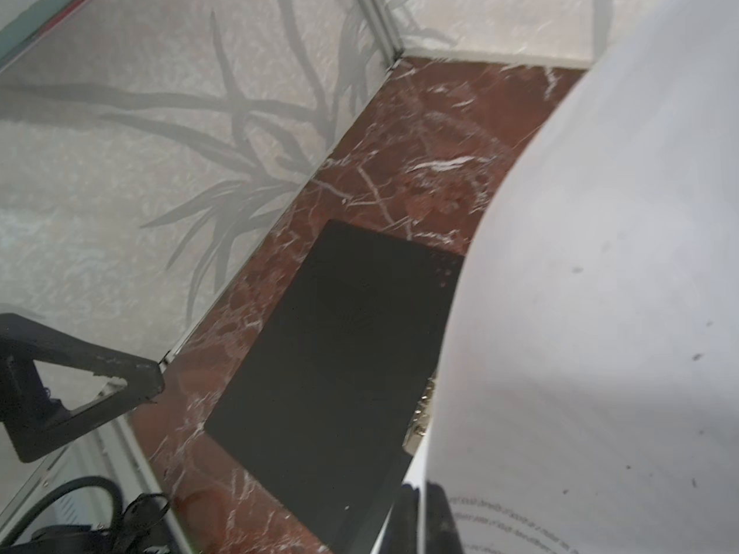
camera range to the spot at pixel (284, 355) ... 51.6 centimetres
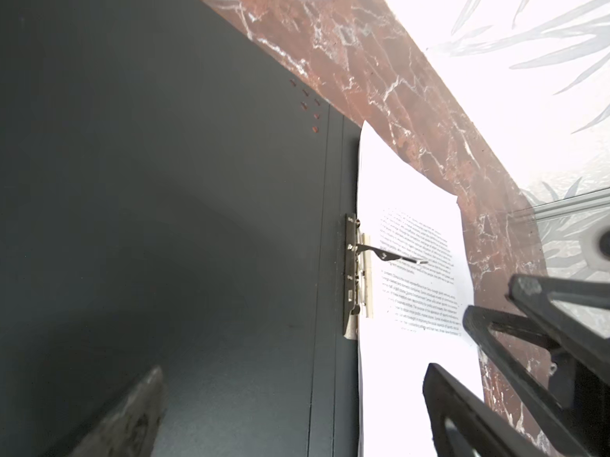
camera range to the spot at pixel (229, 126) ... 18.2 centimetres
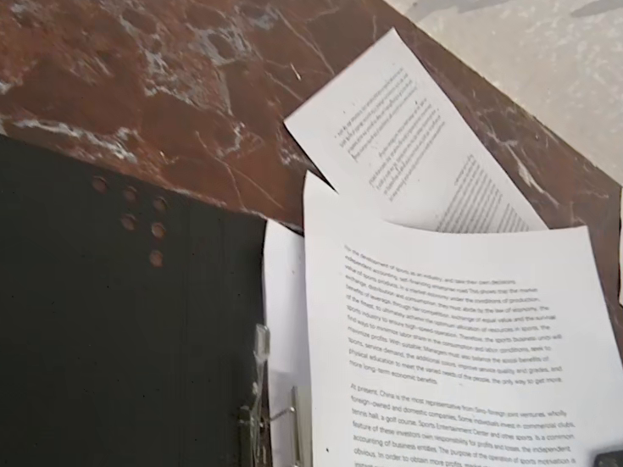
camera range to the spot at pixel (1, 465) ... 20.0 centimetres
